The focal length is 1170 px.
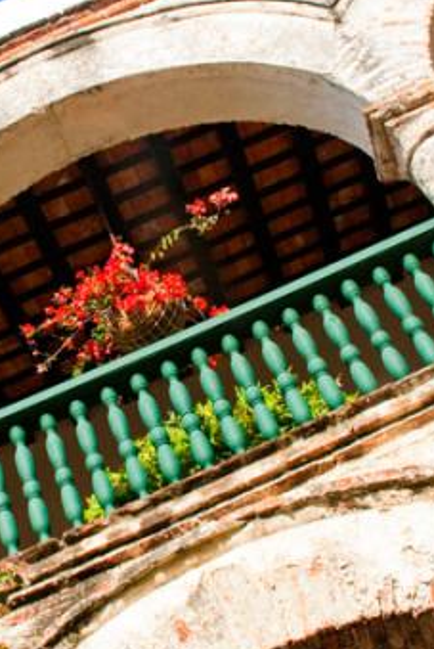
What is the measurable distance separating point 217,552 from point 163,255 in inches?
182

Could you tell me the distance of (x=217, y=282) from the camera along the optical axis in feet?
31.2

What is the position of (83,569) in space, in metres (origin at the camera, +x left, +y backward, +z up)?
(0.54, -4.74, -0.98)

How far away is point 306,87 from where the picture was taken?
705 centimetres

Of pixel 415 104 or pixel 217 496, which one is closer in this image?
pixel 217 496

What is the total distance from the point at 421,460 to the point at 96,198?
13.9 feet

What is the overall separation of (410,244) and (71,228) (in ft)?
11.3

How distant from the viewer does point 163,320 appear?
6.75 m

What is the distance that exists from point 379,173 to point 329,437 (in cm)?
218

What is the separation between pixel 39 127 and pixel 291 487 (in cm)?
342

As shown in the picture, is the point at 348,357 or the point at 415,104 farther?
the point at 415,104

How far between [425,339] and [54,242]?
12.8 ft

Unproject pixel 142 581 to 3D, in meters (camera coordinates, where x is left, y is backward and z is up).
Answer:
(0.29, -4.52, -0.98)

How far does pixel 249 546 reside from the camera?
4.55m

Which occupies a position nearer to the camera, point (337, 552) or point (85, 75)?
point (337, 552)

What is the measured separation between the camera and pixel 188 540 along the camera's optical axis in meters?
4.62

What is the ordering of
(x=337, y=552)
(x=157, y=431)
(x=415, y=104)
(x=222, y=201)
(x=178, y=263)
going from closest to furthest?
(x=337, y=552)
(x=157, y=431)
(x=415, y=104)
(x=222, y=201)
(x=178, y=263)

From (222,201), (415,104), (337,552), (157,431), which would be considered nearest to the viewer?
(337,552)

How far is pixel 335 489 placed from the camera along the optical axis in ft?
15.1

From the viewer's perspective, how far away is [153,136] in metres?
8.18

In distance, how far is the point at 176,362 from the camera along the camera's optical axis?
5.72m

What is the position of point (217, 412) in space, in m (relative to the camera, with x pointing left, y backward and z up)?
(0.00, -5.21, -0.39)

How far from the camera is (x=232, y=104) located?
290 inches
